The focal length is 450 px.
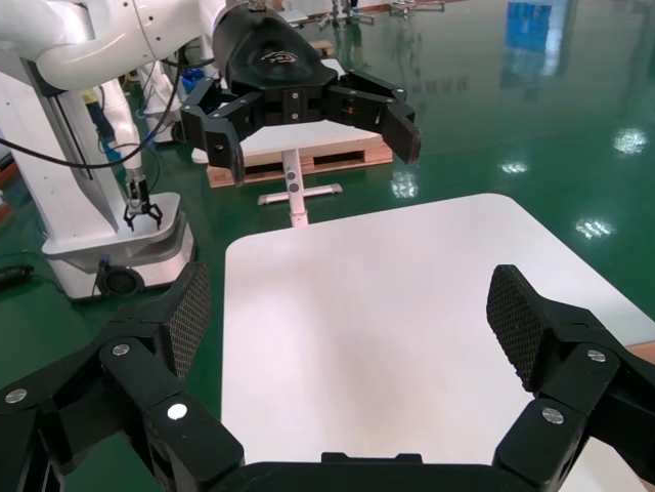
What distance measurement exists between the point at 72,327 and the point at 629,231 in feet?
8.585

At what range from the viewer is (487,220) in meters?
0.858

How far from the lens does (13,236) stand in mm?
2791

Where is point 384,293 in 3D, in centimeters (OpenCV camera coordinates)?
(8.8, 7.4, 69.2)

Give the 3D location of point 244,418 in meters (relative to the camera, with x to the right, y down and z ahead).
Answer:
(-0.098, 0.202, 0.519)

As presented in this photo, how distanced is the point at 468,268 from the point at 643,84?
12.347 ft

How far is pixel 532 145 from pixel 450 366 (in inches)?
105.47

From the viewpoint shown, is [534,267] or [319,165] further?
[319,165]

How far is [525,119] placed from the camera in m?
3.172

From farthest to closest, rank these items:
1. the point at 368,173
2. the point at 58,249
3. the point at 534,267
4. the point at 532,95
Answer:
the point at 532,95
the point at 368,173
the point at 58,249
the point at 534,267

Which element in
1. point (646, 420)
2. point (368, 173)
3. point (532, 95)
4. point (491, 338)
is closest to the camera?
point (646, 420)

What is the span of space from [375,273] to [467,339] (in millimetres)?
192

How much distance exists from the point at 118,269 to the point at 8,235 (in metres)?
1.297

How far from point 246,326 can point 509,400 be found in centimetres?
36.2

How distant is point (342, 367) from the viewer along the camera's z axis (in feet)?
1.884

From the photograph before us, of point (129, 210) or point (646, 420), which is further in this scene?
point (129, 210)

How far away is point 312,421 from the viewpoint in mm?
511

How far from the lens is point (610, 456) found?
45.3 centimetres

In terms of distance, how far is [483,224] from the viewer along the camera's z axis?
844 millimetres

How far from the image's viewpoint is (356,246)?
2.640 ft

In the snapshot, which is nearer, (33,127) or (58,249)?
(33,127)

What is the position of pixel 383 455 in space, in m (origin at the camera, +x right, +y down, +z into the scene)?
(0.059, 0.223, 0.471)

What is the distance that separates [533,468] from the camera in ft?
0.227
